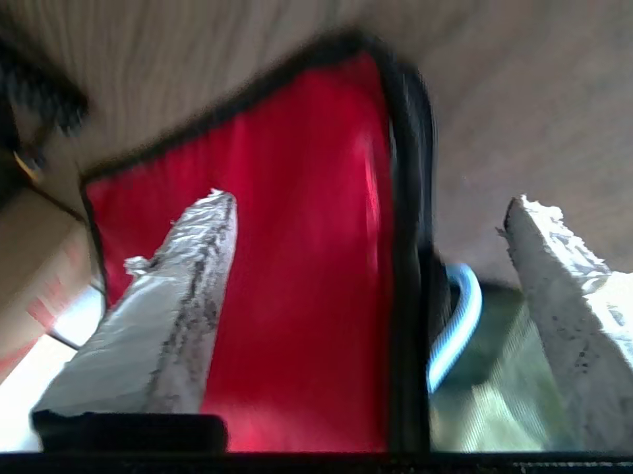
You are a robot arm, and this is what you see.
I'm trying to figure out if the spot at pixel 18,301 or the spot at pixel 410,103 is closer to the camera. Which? The spot at pixel 410,103.
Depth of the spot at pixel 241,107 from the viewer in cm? Approx. 19.4 centimeters.
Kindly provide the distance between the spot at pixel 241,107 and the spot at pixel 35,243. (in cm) Approx. 34.8 centimeters.
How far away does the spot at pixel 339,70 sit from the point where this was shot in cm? Approx. 15.0 centimeters.
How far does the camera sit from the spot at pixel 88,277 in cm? Approx. 55.9 centimeters.
